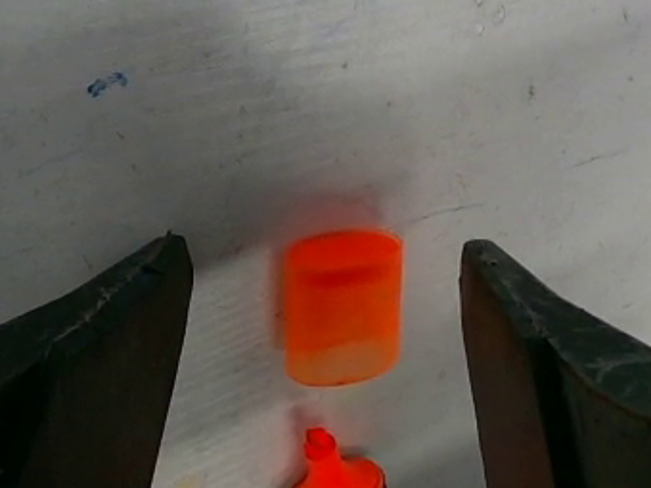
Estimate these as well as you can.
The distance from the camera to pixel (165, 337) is 5.5in.
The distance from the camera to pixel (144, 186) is 5.6in.
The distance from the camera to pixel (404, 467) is 8.7in.
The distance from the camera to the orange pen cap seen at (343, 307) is 6.4in.
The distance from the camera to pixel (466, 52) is 6.3in.
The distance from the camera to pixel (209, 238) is 6.1in.
